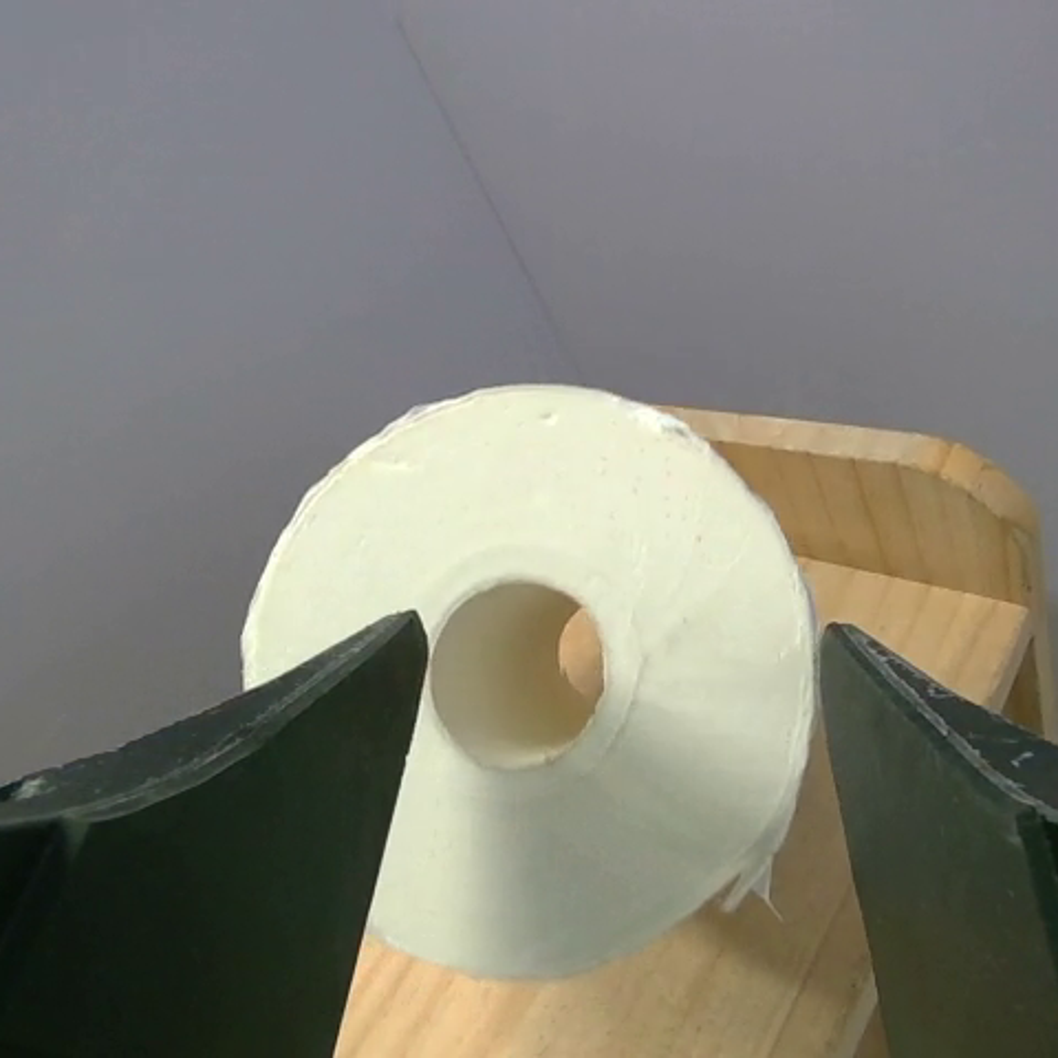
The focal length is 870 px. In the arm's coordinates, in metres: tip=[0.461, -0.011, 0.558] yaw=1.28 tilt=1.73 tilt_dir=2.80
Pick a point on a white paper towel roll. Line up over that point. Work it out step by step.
White paper towel roll: at (616, 838)
Spot straight below the gripper: (632, 663)
Error right in the picture ≈ -0.010 m
Error up in the picture ≈ -0.020 m
Picture right, in the arm's axes = (cos(yaw), sin(yaw)) = (cos(1.28), sin(1.28)) = (0.287, 0.958)
Picture up, in the arm's axes = (-sin(yaw), cos(yaw)) = (-0.958, 0.287)
Move = error right × picture right + error up × picture up = -0.010 × (0.287, 0.958) + (-0.020) × (-0.958, 0.287) = (0.016, -0.015) m
Goal = tip + move = (0.461, -0.011) + (0.016, -0.015) = (0.477, -0.026) m
Length of the move = √(0.016² + (-0.015)²) = 0.022 m
Lined up already (within 0.02 m)? 0.022 ≥ 0.02, so no
